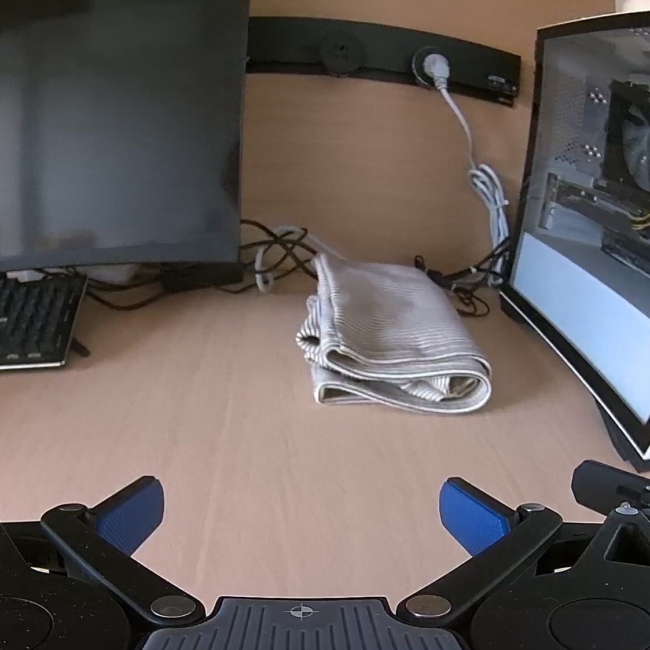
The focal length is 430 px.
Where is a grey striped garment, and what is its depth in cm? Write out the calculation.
Position in the image: (393, 334)
Opposite edges: (304, 321), (488, 362)
Size in pixels = √((488 − 304)² + (362 − 321)²) = 189 px
Real size ≈ 16.6 cm
Depth = focal length × real size / size in pixels = 430 × 16.6 / 189 = 37.8 cm
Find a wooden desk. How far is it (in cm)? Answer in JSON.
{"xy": [211, 433], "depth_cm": 32.8}
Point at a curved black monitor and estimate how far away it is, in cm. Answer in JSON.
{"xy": [33, 139], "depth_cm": 33.1}
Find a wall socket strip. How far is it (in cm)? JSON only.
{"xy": [385, 52], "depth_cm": 43.6}
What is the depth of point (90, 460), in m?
0.293
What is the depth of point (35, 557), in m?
0.082
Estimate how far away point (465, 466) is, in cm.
30.8
